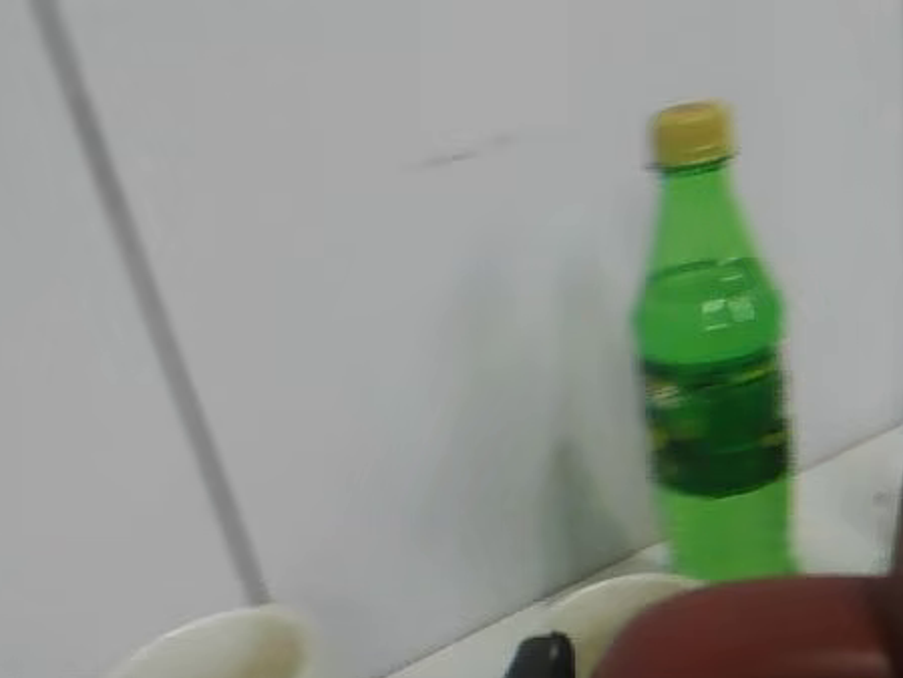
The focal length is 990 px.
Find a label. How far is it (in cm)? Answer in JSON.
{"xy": [716, 423], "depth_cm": 37.6}
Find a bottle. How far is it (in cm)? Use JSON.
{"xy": [708, 312], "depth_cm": 36.3}
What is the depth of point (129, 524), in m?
0.398
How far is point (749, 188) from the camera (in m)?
0.495
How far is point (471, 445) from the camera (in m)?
0.464
